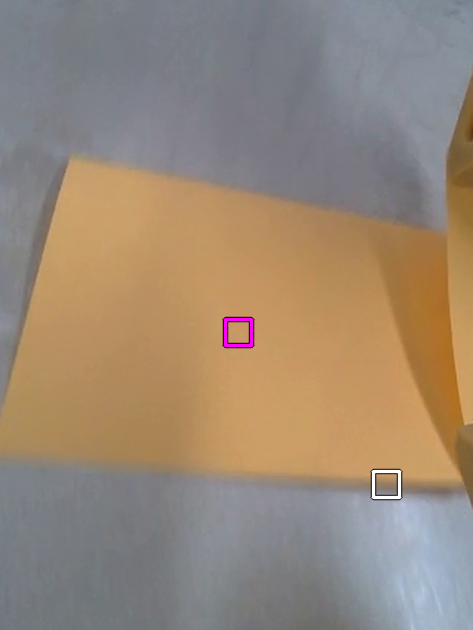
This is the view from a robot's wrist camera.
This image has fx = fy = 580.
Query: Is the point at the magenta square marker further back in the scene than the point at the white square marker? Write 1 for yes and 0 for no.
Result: 1
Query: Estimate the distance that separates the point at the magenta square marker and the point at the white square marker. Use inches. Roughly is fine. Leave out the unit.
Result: 2
